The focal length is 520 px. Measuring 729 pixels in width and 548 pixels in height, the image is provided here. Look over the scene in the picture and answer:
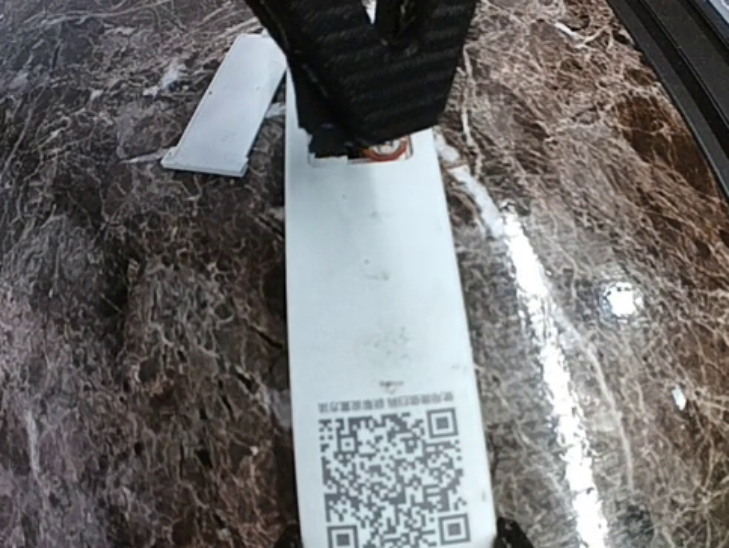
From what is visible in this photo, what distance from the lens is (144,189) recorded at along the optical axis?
0.144 meters

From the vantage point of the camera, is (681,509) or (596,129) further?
(596,129)

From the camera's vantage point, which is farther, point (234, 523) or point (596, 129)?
point (596, 129)

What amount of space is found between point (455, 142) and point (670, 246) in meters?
0.068

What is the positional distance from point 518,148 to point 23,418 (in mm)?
157

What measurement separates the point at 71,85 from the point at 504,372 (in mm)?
182

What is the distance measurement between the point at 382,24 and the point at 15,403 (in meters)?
0.130

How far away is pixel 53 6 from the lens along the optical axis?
0.200 meters

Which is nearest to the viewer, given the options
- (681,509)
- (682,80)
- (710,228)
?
(681,509)

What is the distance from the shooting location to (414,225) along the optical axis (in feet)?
0.351

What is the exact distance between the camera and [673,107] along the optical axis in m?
0.146

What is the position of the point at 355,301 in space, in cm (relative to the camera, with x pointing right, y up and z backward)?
(-0.2, -0.5, -10.1)

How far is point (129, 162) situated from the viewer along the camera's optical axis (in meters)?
0.149

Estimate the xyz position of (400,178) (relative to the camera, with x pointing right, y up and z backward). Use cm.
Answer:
(0.8, 2.1, -11.2)

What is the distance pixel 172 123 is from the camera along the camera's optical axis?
15.4cm

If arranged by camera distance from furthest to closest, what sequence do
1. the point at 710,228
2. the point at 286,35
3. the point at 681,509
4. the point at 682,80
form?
the point at 682,80 > the point at 710,228 > the point at 681,509 > the point at 286,35

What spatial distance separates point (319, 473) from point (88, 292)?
86 mm

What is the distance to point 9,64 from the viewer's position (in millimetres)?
183

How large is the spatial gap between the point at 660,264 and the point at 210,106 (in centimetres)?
14.1

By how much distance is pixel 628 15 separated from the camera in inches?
6.62

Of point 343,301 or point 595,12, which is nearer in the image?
point 343,301

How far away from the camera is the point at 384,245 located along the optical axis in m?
0.105

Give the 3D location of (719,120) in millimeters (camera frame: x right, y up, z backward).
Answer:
(122, 53, -144)
